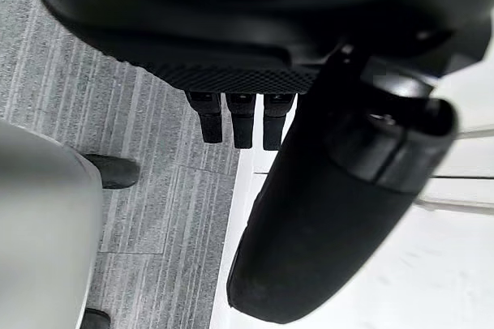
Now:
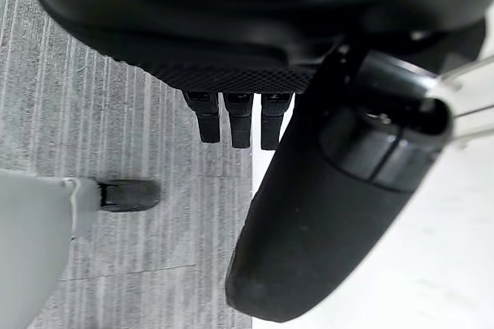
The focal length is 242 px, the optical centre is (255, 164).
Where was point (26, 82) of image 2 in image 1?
[11, 37]
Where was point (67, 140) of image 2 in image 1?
[47, 107]
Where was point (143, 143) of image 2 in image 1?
[128, 123]
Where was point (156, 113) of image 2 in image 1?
[146, 93]
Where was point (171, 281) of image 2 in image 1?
[135, 266]
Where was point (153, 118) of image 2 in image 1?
[143, 98]
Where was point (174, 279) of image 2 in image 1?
[139, 264]
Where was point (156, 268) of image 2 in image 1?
[121, 251]
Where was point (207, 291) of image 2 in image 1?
[170, 281]
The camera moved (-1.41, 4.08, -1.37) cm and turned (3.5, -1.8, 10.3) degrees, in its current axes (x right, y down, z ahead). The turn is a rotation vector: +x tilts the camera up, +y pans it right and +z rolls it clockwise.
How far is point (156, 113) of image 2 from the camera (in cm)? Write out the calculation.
In image 1: (146, 93)
Lens distortion: small
Corrected for the turn = (146, 93) rotated by (-3.5, 1.8, -10.3) degrees = (147, 129)
Shift in y = 129 - 113 = 16 px
Pixels from centre = 129 - 164 = -35 px
Depth = (focal length * move down - pixels from centre * move ahead) / shift = (242 * 4.08 - (-35) * (-1.37)) / 16 = (987.36 - 47.95) / 16 = 939.41 / 16 = 58.7 cm
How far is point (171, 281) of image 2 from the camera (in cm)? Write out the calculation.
In image 1: (135, 266)
Lens distortion: small
Corrected for the turn = (135, 266) rotated by (-3.5, 1.8, -10.3) degrees = (162, 302)
Shift in y = 302 - 281 = 21 px
Pixels from centre = 302 - 164 = 138 px
Depth = (focal length * move down - pixels from centre * move ahead) / shift = (242 * 4.08 - 138 * (-1.37)) / 21 = (987.36 - (-189.06)) / 21 = 1176.42 / 21 = 56.0 cm
